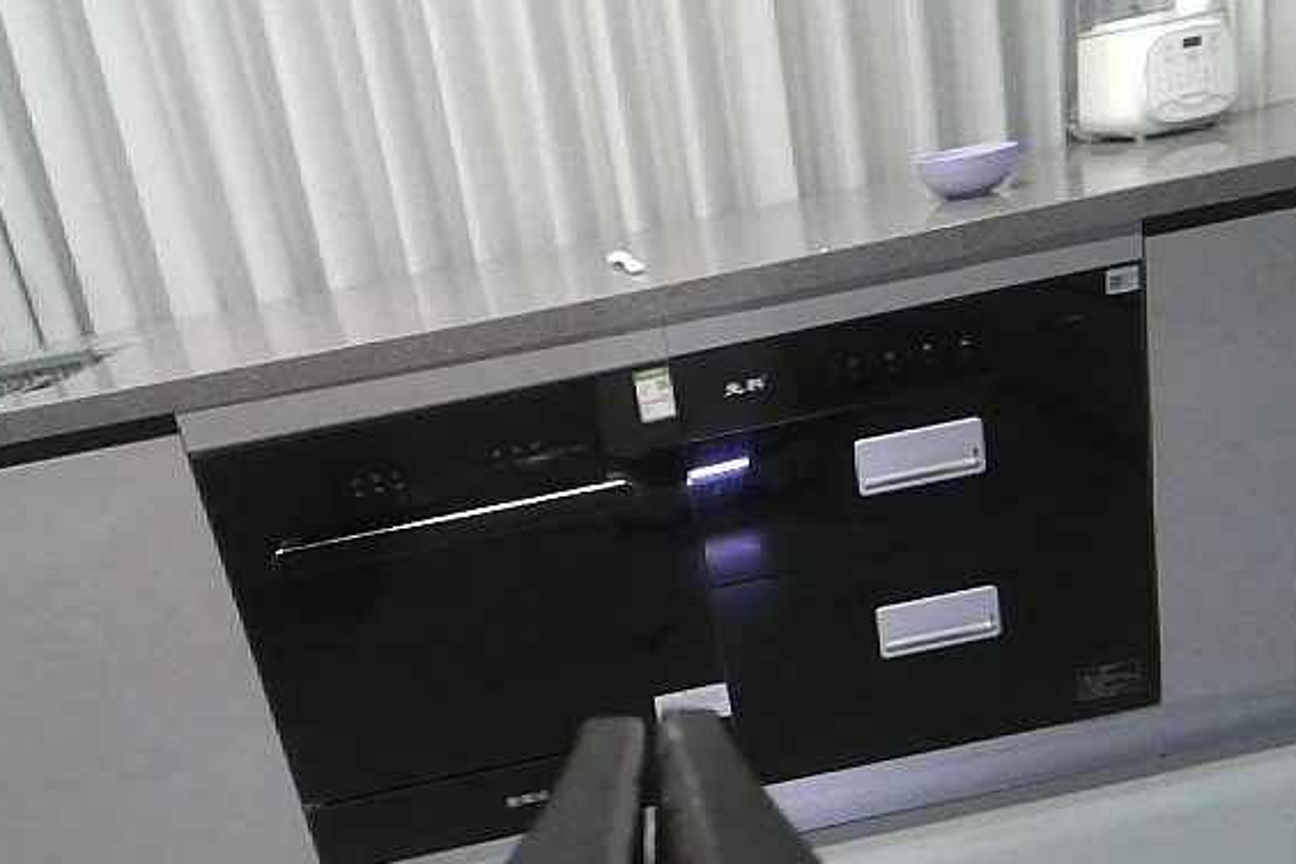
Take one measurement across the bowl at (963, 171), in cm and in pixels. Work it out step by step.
Real size ~ 12.4 cm
Edges: (921, 179), (1012, 164)
Size in pixels = sqrt((1012 - 921)**2 + (179 - 164)**2) = 92 px
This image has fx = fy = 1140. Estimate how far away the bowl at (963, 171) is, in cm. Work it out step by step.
Distance from the camera = focal length * real size / size in pixels = 1140 * 12.4 / 92 = 153.7 cm
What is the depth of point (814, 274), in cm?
136.9
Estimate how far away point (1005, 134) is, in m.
2.069
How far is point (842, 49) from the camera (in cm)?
188.9
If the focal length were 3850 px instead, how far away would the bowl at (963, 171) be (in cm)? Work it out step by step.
Distance from the camera = focal length * real size / size in pixels = 3850 * 12.4 / 92 = 518.9 cm
